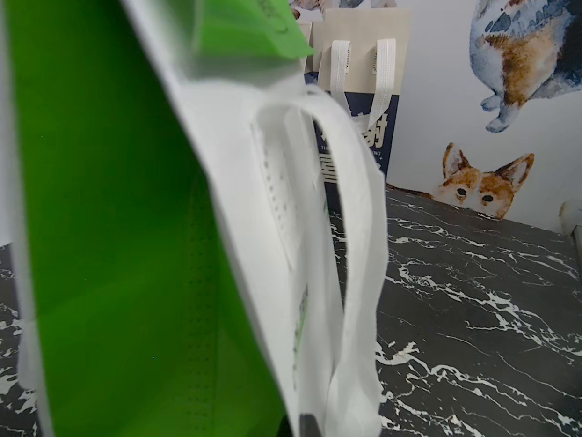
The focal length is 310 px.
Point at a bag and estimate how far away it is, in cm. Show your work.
Location: (361, 38)
Edges: (317, 81), (400, 92)
Span in the image = sqrt((400 - 317)**2 + (92 - 81)**2) = 84 px
Actual span ~ 12.0 cm
Distance from the camera = focal length * actual span / span in the image = 310 * 12.0 / 84 = 44.3 cm
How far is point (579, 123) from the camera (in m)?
0.502
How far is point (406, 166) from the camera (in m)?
0.675
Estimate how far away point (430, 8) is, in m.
0.541
